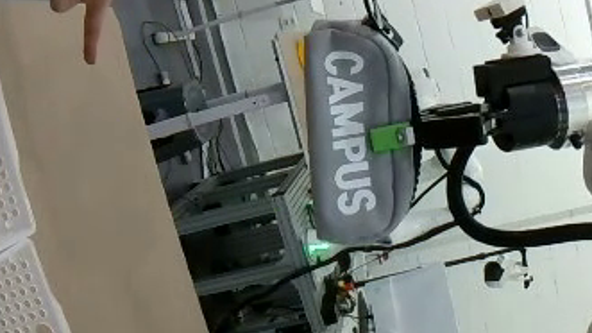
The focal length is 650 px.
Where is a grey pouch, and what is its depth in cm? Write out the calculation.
Pixel: (360, 92)
Endpoints: (357, 22), (365, 242)
Apparent size = sqrt((365 - 357)^2 + (242 - 22)^2) = 220 px
True size ≈ 20.2 cm
Distance = focal length * true size / apparent size = 650 * 20.2 / 220 = 59.7 cm
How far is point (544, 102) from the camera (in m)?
0.581
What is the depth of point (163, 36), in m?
3.106
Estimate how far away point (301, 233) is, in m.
2.547
